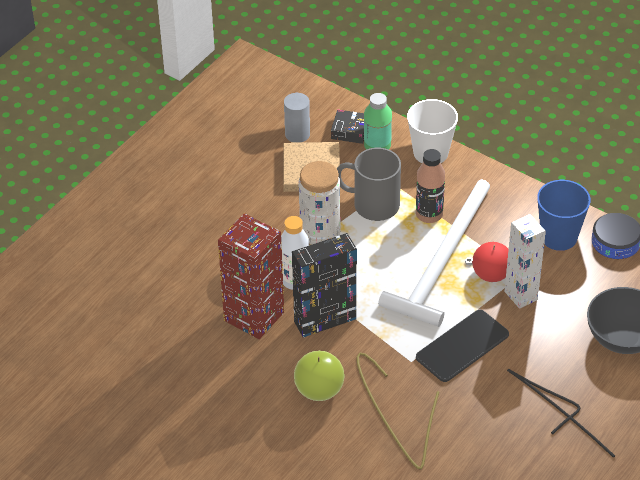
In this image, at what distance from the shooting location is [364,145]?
338.6 cm

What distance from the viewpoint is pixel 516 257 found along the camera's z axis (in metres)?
3.05

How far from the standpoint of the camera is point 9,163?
4.62 metres

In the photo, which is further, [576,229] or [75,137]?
[75,137]

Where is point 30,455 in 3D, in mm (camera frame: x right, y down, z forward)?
(-459, 342, 2929)

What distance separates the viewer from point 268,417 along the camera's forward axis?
297.4 centimetres

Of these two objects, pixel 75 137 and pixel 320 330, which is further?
pixel 75 137

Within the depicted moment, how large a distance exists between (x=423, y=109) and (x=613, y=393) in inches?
26.13

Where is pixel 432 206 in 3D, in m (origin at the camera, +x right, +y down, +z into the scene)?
(0.197, -0.059, 3.226)

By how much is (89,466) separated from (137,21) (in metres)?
2.27

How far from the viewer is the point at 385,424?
2958mm

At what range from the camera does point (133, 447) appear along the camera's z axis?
293.7cm

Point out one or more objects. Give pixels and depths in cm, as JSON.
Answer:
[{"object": "bowl", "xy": [616, 319], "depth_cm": 309.6}]

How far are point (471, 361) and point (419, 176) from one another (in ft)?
1.16

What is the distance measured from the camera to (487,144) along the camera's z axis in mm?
4644

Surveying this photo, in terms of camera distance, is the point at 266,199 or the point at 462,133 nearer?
the point at 266,199

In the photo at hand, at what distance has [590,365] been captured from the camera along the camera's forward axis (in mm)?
3038

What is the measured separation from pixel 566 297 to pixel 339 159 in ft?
1.63
